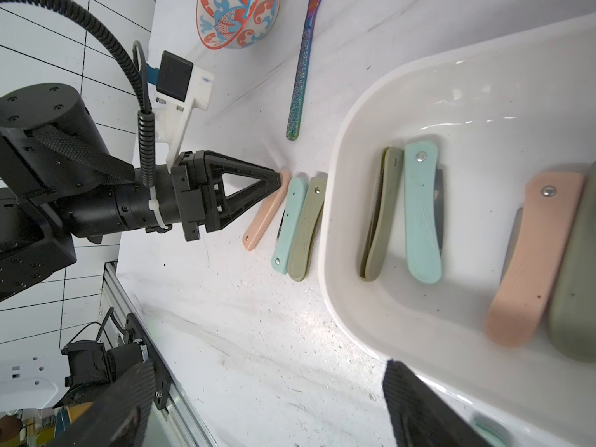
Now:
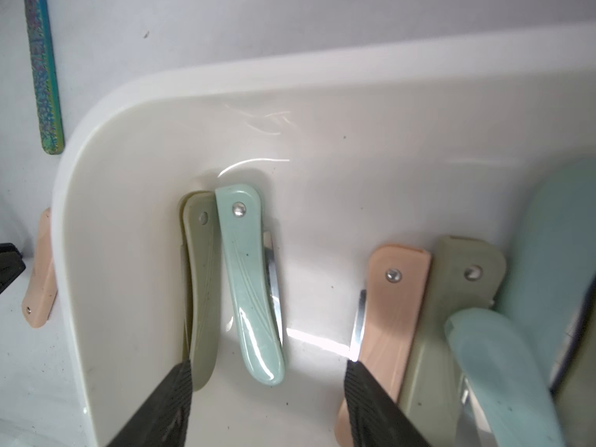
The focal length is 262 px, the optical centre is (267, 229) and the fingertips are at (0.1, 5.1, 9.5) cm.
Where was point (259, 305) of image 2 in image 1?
[427, 220]
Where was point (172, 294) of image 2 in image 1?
[364, 209]
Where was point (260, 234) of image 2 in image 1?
[435, 171]
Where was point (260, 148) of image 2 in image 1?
[443, 116]
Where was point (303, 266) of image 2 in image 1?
[466, 196]
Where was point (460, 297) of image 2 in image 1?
out of view
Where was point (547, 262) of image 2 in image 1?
out of view
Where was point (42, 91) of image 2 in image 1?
[295, 105]
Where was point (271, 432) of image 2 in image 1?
[423, 324]
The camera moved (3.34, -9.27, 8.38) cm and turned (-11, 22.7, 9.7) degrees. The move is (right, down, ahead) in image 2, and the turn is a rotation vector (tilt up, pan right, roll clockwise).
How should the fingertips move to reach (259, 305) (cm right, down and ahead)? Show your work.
In image 1: (427, 220)
Lens distortion: small
Without the rotation = (427, 220) rotated by (11, -22.7, -9.7) degrees = (303, 157)
Parallax in y = 157 - 305 = -148 px
Pixels from centre = 157 - 229 = -72 px
Depth = (focal length * move down - pixels from centre * move ahead) / parallax = (262 * (-9.27) - (-72) * 8.38) / (-148) = (-2428.74 - (-603.36)) / (-148) = -1825.38 / (-148) = 12.3 cm
Right of the camera: about -0.4 cm
Down from the camera: about 3.4 cm
From the fingertips = (right, down, depth) - fingertips = (-0.4, 3.4, 12.3) - (0.1, 5.1, 9.5) = (-0.5, -1.7, 2.8) cm
Would closing now pinch that exact spot? no
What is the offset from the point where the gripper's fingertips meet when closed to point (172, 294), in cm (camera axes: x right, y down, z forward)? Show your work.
In image 1: (364, 209)
Lens distortion: small
Without the rotation = (364, 209) rotated by (11, -22.7, -9.7) degrees = (249, 152)
Parallax in y = 152 - 294 = -142 px
Pixels from centre = 152 - 229 = -77 px
Depth = (focal length * move down - pixels from centre * move ahead) / parallax = (262 * (-9.27) - (-77) * 8.38) / (-142) = (-2428.74 - (-645.26)) / (-142) = -1783.48 / (-142) = 12.6 cm
Right of the camera: about -4.5 cm
Down from the camera: about 2.9 cm
From the fingertips = (right, down, depth) - fingertips = (-4.5, 2.9, 12.6) - (0.1, 5.1, 9.5) = (-4.6, -2.2, 3.1) cm
Would closing now pinch that exact spot? no
